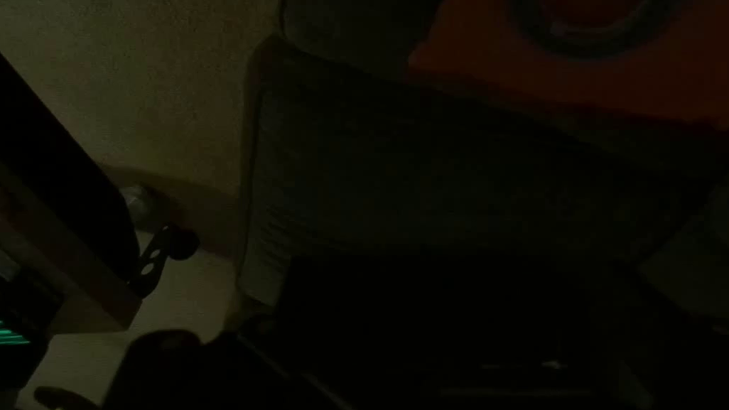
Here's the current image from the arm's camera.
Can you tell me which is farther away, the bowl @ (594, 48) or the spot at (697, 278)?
spot at (697, 278)

